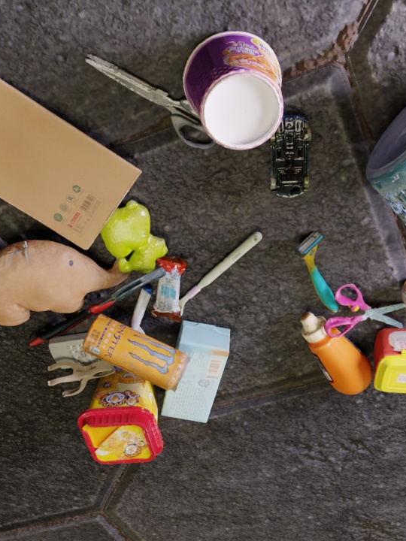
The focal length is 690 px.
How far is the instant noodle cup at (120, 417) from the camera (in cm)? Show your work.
Edge pixels: (120, 370), (120, 464)
True size ≈ 14.4 cm
Apparent size = 464 - 370 = 94 px
Distance from the camera = focal length · true size / apparent size = 690 · 14.4 / 94 = 105.7 cm
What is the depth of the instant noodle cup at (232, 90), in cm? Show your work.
Edge pixels: (233, 31), (233, 150)
True size ≈ 12.5 cm
Apparent size = 150 - 31 = 119 px
Distance from the camera = focal length · true size / apparent size = 690 · 12.5 / 119 = 72.5 cm
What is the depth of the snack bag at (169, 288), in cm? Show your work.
Edge pixels: (172, 256), (166, 317)
True size ≈ 8.4 cm
Apparent size = √((172 - 166)² + (317 - 256)²) = 61 px
Distance from the camera = focal length · true size / apparent size = 690 · 8.4 / 61 = 95.0 cm
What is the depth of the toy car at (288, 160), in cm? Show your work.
Edge pixels: (292, 113), (291, 197)
True size ≈ 9.9 cm
Apparent size = √((292 - 291)² + (197 - 113)²) = 84 px
Distance from the camera = focal length · true size / apparent size = 690 · 9.9 / 84 = 81.3 cm
